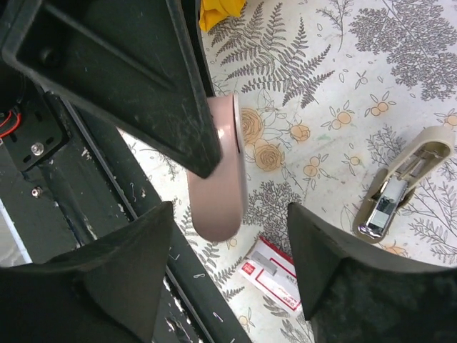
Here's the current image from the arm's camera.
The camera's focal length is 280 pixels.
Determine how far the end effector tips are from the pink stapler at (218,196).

The fingertips are 2.9cm from the pink stapler at (218,196).

